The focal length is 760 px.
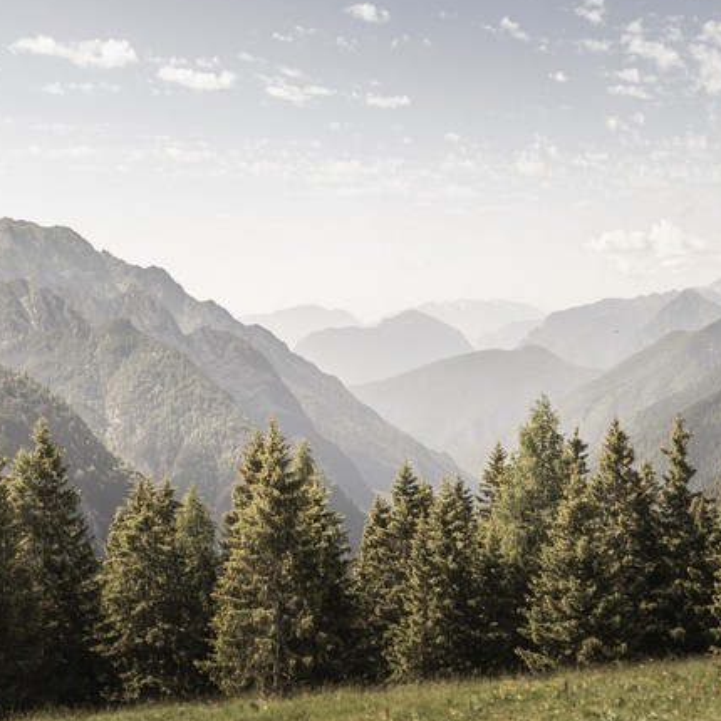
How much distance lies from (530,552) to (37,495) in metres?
26.0

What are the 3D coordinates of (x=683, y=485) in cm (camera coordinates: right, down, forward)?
(1715, 667, 3957)

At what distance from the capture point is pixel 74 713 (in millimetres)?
28243

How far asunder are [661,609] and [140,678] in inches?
1002

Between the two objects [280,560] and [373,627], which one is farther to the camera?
[373,627]

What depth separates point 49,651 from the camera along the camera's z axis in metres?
36.7

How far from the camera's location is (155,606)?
3710cm

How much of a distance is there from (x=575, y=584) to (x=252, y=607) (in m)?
14.7

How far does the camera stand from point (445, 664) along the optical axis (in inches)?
1481

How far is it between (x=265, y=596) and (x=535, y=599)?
1314cm

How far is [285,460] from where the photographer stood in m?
35.8

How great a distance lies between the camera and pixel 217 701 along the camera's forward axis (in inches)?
1169

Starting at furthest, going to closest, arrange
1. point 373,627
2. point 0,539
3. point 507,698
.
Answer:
point 373,627 > point 0,539 > point 507,698

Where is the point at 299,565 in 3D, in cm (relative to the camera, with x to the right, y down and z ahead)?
(-268, 918, 3471)

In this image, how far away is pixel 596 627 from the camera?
3476 cm

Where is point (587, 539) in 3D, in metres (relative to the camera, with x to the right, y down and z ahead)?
(10.66, 8.37, 35.30)

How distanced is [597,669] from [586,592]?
19.2ft

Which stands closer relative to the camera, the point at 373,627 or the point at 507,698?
the point at 507,698

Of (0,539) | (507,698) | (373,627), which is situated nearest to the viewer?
(507,698)

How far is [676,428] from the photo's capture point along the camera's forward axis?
40.1m

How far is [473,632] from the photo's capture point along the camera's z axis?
3908 centimetres

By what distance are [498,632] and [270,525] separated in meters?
14.5
